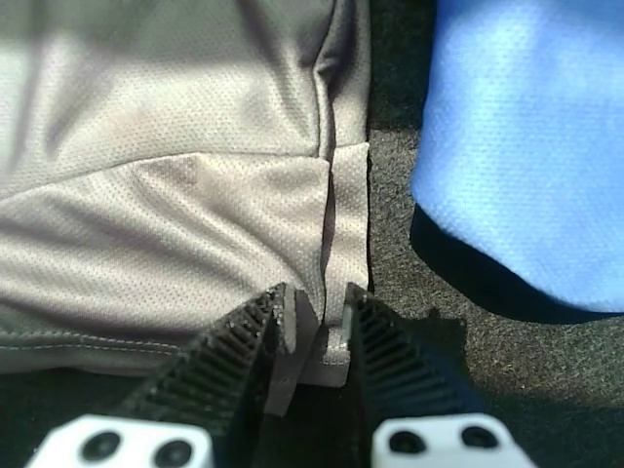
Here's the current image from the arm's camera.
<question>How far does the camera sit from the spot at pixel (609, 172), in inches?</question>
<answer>about 4 inches</answer>
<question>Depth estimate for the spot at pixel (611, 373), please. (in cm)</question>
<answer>about 17 centimeters</answer>
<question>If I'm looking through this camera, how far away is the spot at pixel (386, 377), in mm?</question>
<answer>about 92 millimeters</answer>
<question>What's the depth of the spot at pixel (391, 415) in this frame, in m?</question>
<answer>about 0.08 meters</answer>
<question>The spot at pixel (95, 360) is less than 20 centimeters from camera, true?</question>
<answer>yes</answer>
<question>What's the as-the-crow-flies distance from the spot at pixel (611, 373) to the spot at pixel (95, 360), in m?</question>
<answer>about 0.19 meters</answer>
